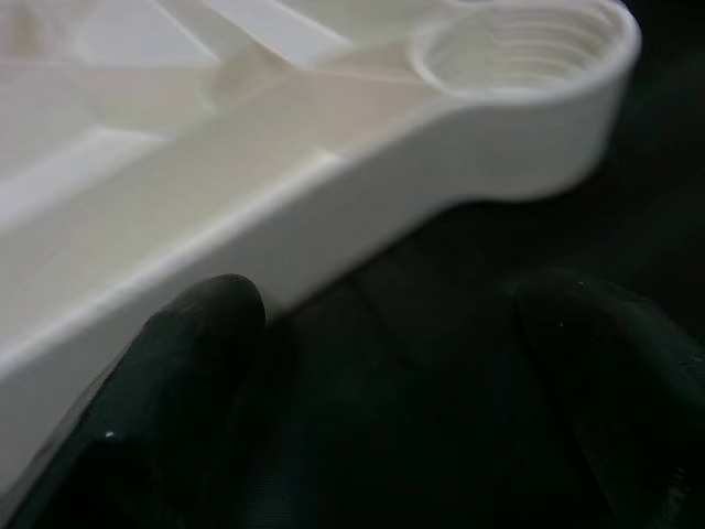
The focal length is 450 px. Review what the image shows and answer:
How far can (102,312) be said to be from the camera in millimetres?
89

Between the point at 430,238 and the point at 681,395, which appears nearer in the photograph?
the point at 681,395

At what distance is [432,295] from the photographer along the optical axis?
0.109 m

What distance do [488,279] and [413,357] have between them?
0.027m

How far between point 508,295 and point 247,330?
5.8cm

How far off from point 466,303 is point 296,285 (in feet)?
0.134

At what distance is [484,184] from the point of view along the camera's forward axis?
4.62 inches

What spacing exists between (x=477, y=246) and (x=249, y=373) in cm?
6.3

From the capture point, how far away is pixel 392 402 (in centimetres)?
9.3

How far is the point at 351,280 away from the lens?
0.113 meters

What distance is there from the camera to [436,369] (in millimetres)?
98

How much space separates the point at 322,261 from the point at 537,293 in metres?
0.050

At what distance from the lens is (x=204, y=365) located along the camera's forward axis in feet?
0.226

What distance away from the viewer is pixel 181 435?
64 mm

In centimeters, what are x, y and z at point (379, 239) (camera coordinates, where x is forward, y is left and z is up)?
(11.6, -0.5, 0.6)

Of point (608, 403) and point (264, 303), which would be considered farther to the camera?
point (264, 303)

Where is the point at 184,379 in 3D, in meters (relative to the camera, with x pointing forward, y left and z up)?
(0.063, 0.025, -0.016)

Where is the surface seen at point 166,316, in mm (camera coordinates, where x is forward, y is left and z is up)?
(73, 32, -9)

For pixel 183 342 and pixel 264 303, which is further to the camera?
pixel 264 303

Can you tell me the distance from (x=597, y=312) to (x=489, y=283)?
36mm

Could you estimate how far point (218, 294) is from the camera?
81mm
